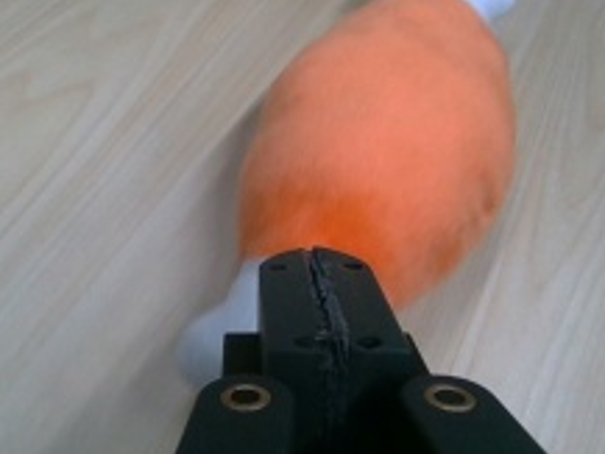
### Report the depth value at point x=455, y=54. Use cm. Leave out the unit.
18.4

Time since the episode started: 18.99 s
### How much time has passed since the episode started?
18.99 s

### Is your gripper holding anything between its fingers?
No, the fingers look closed with nothing between them.

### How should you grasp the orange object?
Open wide and squeeze gently.

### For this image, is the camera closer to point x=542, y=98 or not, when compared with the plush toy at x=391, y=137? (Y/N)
N.

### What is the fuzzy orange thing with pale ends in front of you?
It looks like a soft plush toy.

